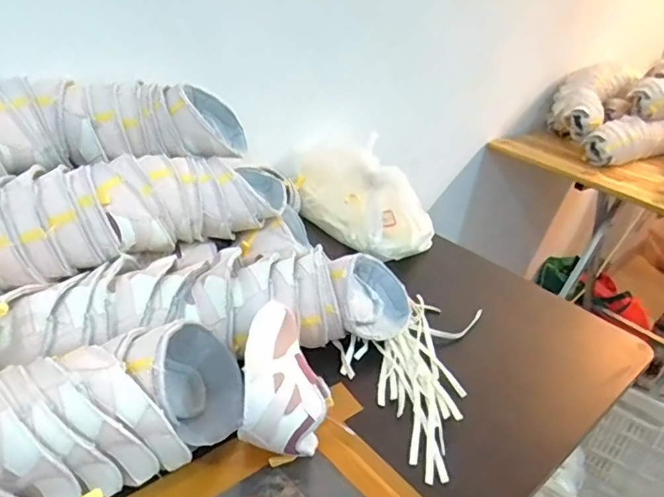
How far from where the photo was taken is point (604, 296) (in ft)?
6.47

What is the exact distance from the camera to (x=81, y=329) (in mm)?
461

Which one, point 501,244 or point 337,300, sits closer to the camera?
point 337,300

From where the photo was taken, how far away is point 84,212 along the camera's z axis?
1.634ft

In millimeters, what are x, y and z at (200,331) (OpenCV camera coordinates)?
(-124, 78, 496)

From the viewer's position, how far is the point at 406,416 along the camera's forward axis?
524 millimetres

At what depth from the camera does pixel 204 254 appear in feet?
2.02

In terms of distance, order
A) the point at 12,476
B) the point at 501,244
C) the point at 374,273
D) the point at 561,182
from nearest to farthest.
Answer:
the point at 12,476 → the point at 374,273 → the point at 561,182 → the point at 501,244

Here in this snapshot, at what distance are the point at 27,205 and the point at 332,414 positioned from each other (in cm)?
34.2

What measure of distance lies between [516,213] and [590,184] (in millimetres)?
351

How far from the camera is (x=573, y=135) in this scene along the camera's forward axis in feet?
4.67

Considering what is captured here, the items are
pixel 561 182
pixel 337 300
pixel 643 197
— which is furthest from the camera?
pixel 561 182

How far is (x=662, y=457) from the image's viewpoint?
1.32 metres

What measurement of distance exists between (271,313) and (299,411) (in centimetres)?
8.6

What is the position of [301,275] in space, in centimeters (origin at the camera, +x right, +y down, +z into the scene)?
(-3.3, 2.9, 56.1)

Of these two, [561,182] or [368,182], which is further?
[561,182]

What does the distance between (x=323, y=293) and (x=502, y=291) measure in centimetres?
31.8

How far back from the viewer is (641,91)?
1479 millimetres

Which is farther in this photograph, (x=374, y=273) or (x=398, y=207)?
(x=398, y=207)

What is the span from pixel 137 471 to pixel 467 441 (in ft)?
0.97

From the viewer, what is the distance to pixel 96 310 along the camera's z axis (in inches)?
18.49

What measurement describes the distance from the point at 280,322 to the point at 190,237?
0.652ft

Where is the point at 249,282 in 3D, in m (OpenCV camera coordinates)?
(-0.084, 0.035, 0.536)
